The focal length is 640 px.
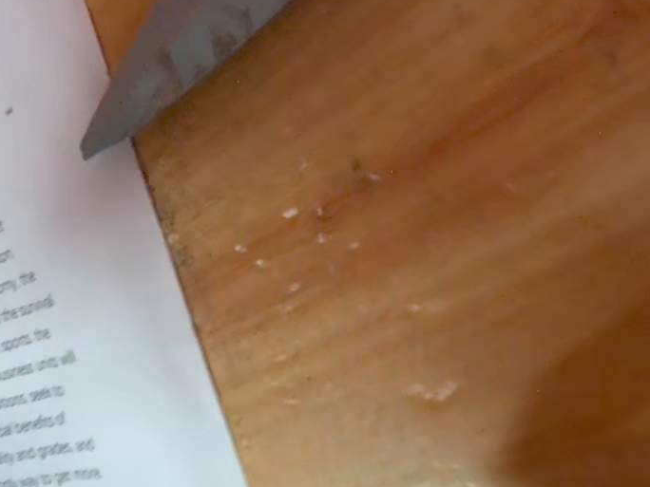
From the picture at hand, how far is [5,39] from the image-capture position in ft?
0.422

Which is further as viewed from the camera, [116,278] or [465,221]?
[116,278]

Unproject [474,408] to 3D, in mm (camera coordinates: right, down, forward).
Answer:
(23, 25, 118)

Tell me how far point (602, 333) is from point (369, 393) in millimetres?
38

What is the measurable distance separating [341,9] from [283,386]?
2.61 inches

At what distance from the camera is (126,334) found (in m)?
0.135

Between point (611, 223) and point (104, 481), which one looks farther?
point (104, 481)

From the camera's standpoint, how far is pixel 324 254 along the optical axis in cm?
12.0

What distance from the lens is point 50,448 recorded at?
148 mm

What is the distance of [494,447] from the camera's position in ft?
0.389

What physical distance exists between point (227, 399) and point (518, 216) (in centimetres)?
6.3

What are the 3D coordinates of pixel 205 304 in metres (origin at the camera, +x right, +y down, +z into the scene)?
(-0.025, 0.011, 0.128)

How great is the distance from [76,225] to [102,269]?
0.011 meters

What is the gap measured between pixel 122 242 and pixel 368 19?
0.065 meters

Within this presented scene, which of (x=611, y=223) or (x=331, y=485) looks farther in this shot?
(x=331, y=485)

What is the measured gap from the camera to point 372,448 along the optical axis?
0.125 meters

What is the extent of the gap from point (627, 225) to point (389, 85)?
39 mm

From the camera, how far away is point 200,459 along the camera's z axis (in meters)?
0.136

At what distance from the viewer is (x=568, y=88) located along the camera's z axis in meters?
0.104

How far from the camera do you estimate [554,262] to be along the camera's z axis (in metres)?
0.110

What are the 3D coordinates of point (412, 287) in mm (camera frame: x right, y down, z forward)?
(13, 7, 117)
